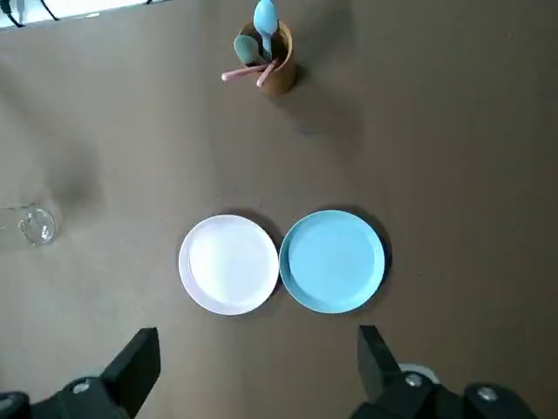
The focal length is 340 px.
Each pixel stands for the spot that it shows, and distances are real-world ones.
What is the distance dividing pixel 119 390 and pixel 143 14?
66.8 cm

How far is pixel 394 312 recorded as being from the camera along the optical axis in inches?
23.72

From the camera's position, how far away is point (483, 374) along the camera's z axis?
59.6 cm

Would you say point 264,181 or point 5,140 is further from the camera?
point 5,140

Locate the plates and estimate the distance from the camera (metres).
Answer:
[228, 264], 0.621 metres

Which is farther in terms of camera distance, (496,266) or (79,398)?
(496,266)

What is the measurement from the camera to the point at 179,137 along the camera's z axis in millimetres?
615

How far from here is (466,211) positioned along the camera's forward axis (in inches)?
22.63

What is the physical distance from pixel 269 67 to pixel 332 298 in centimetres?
39.7

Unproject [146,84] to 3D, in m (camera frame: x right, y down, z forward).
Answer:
(-0.244, -0.231, 0.611)

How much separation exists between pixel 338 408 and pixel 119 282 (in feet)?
1.58

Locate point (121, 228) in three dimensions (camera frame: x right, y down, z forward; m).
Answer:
(-0.303, 0.033, 0.643)

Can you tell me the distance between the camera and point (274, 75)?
49.2cm

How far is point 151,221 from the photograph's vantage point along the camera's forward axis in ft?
2.08

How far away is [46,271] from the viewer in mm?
666

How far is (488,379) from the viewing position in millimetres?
596

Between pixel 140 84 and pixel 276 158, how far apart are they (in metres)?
0.28
